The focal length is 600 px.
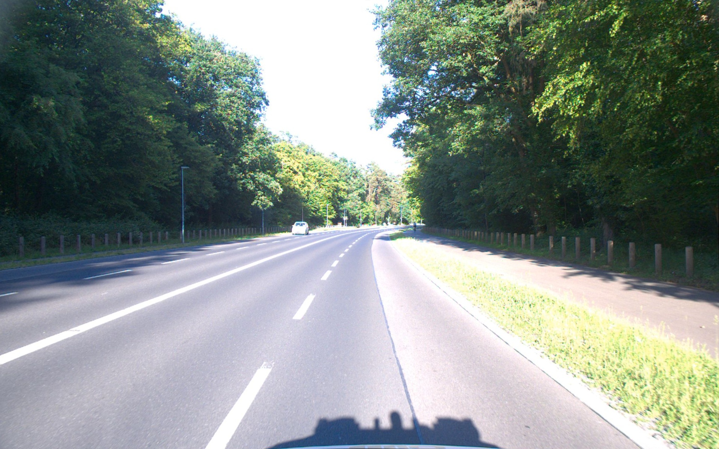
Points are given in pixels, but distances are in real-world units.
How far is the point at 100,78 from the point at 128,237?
9.40 meters

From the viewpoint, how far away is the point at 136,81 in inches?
1522

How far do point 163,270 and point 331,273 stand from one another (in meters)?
5.18

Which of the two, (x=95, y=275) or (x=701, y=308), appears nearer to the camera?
(x=701, y=308)

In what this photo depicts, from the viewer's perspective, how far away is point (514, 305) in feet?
35.8

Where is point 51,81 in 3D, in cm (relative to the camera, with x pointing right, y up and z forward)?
(-1558, 659, 3005)

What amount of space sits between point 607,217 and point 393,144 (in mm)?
18212

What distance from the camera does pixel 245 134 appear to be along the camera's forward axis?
2483 inches

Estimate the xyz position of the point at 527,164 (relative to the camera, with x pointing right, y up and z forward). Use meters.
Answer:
(8.51, 2.80, 31.72)

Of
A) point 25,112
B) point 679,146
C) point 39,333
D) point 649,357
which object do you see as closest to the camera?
point 649,357

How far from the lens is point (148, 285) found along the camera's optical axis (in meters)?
14.1

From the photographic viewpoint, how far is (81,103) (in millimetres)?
32522

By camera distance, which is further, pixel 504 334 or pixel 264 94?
pixel 264 94

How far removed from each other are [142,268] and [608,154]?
1567 cm

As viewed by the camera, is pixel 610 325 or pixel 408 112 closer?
pixel 610 325

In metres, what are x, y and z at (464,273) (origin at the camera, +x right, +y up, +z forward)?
(2.85, -1.44, 17.44)

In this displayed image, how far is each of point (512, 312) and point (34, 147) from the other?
80.1 feet

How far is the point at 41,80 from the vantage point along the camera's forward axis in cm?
2845

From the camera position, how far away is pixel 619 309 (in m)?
10.6

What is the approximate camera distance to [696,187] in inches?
661

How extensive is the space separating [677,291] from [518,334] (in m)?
6.51

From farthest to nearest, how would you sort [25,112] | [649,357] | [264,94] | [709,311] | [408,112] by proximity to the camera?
[264,94], [408,112], [25,112], [709,311], [649,357]

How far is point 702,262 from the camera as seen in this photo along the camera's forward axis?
16497mm
